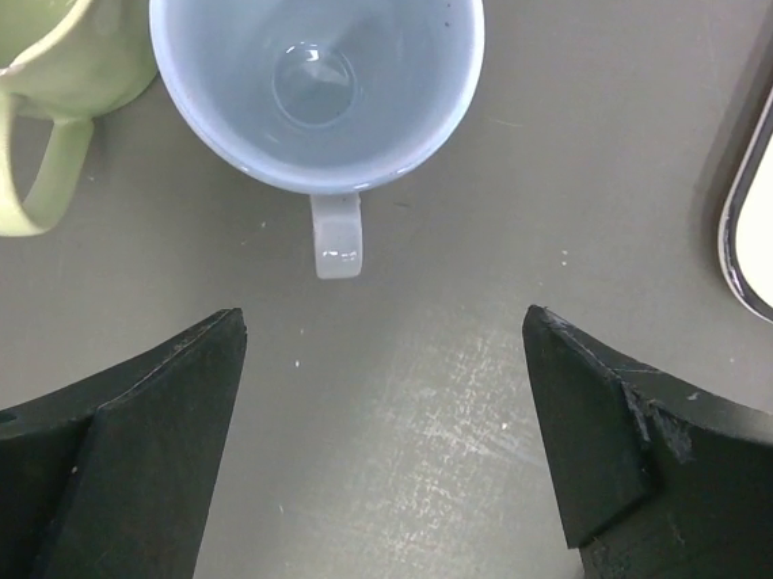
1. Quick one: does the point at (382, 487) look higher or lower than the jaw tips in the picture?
Lower.
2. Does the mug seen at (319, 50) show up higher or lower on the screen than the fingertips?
Higher.
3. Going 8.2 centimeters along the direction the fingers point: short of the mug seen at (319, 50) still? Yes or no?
Yes.
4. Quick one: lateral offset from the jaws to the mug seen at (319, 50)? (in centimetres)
2.7 to the left
